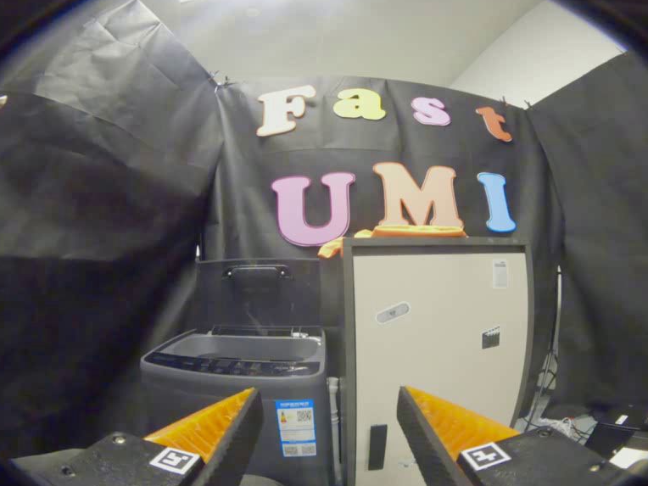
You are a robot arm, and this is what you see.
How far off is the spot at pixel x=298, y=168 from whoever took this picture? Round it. around 101 centimeters
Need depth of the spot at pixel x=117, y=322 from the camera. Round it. around 52 centimeters
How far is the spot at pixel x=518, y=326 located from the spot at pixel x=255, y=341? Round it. around 60 centimeters
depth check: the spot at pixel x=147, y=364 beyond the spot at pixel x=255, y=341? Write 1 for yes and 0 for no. 0
